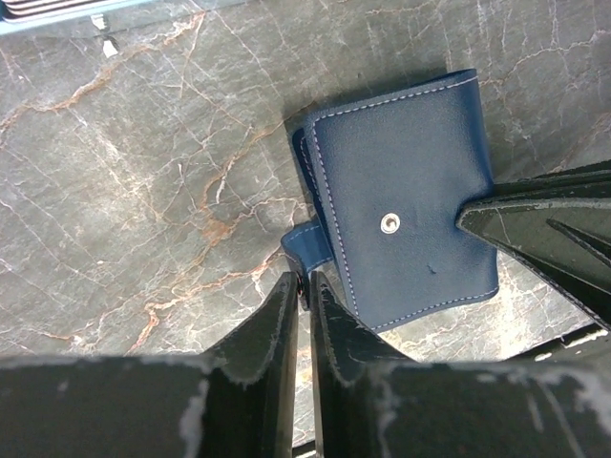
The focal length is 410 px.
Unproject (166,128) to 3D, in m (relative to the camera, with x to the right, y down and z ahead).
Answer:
(-0.053, -0.038, 0.157)

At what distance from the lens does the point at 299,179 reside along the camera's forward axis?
0.176 meters

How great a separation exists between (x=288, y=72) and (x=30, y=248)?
0.123 m

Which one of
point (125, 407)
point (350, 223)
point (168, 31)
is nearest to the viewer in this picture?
point (125, 407)

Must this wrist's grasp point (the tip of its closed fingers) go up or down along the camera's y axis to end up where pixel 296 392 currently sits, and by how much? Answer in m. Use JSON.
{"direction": "down", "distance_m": 0.067}

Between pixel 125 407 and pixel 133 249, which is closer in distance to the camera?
pixel 125 407

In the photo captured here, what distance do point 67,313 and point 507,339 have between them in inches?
8.90

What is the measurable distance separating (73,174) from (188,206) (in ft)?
0.144

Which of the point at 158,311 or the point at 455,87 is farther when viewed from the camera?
the point at 158,311

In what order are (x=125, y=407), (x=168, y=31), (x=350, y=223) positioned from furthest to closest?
(x=350, y=223) > (x=168, y=31) > (x=125, y=407)

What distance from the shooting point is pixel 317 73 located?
6.39 inches

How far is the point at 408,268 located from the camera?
0.182 meters

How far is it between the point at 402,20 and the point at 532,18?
0.193ft

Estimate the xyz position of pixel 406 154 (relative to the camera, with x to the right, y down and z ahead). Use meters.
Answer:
(0.041, -0.030, 0.166)

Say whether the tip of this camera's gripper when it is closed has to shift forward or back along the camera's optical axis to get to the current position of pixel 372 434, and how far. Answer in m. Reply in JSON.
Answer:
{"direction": "back", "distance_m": 0.117}

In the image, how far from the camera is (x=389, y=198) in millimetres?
170

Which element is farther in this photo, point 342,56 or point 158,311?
point 158,311

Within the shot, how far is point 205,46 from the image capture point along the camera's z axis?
0.151 meters

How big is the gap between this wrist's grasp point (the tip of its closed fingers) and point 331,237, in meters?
0.028

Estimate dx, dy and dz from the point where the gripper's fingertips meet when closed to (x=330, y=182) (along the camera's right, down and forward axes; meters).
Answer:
(0.011, -0.037, 0.012)

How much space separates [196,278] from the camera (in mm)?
181

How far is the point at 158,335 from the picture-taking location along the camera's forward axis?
0.187m

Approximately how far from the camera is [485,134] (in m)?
0.174

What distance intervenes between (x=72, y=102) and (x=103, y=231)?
0.050 m

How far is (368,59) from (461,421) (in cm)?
15.7

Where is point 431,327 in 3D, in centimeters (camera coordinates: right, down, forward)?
(6.7, 5.3, 21.9)

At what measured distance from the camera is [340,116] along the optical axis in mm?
156
